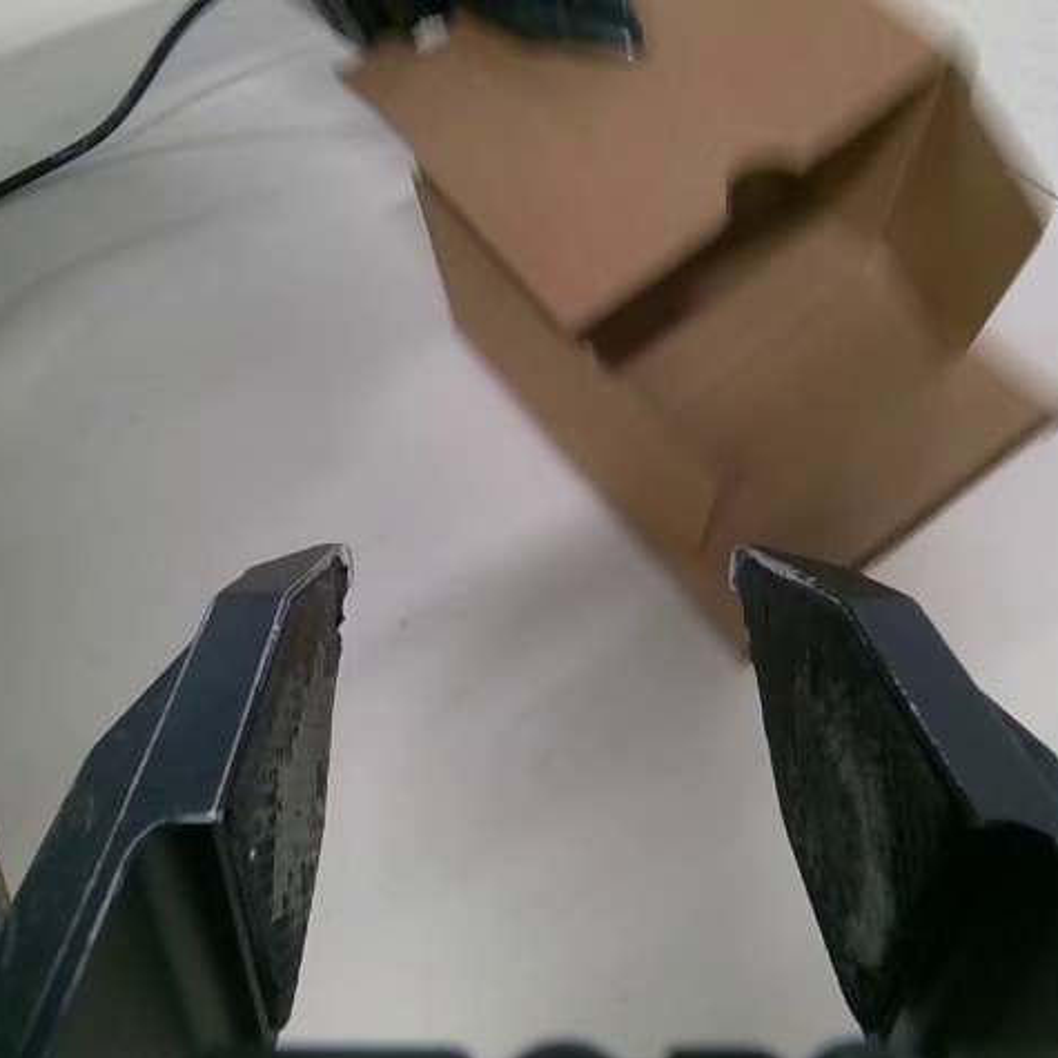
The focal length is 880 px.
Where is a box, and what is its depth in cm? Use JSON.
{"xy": [780, 134], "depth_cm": 19.8}
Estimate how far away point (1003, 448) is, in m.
0.22
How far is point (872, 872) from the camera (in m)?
0.07
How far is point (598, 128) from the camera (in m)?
0.21
